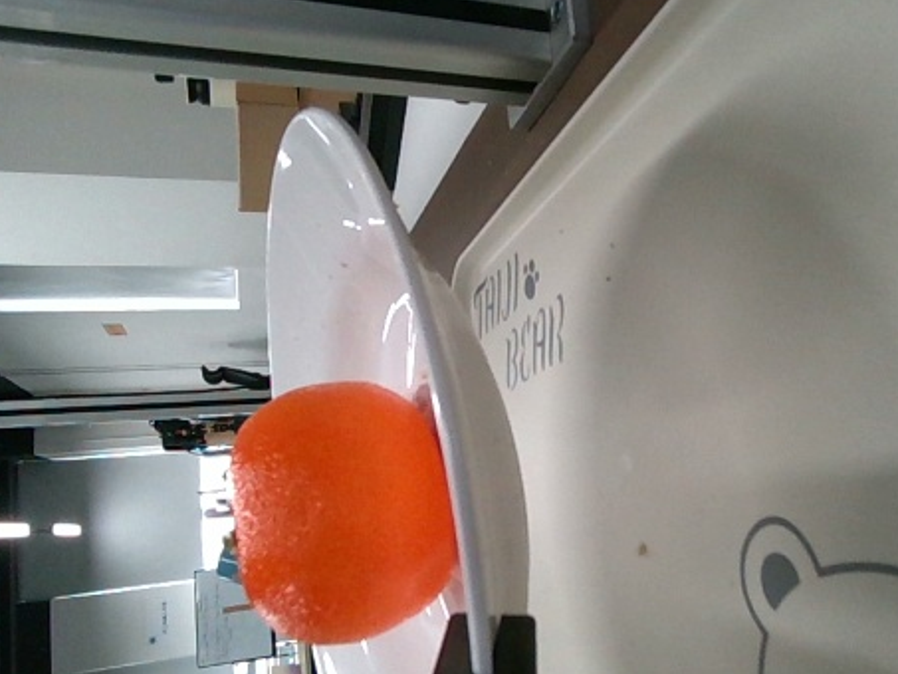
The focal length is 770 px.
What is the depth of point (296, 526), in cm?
18.5
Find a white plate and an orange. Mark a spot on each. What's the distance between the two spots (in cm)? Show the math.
White plate: pixel (809, 282), depth ≈ 18.4 cm
Orange: pixel (341, 500), depth ≈ 18.7 cm
Offset in the image plane ≈ 12.5 cm
Depth offset = 18.7 − 18.4 = 0.3 cm
Distance = √(offset in the image plane² + depth offset²) = √(12.5² + 0.3²) = 12.5 cm
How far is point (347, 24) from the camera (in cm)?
30.5
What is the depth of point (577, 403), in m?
0.312
